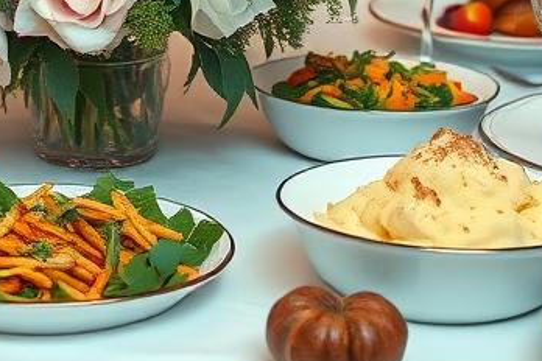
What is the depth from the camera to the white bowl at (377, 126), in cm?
143.6
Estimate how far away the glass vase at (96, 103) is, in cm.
141.5
